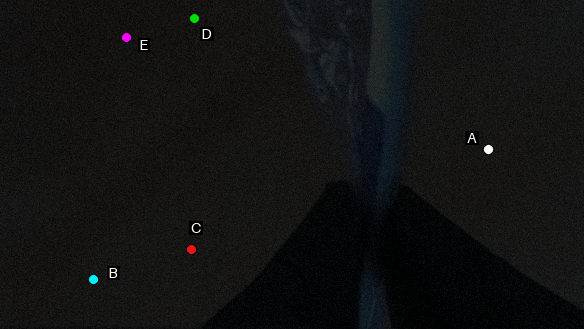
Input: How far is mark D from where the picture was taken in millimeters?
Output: 147
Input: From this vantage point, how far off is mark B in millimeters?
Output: 175
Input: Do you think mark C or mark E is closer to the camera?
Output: mark E
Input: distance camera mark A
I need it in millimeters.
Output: 181
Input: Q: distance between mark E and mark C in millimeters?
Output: 67
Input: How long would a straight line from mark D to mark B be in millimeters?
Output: 85
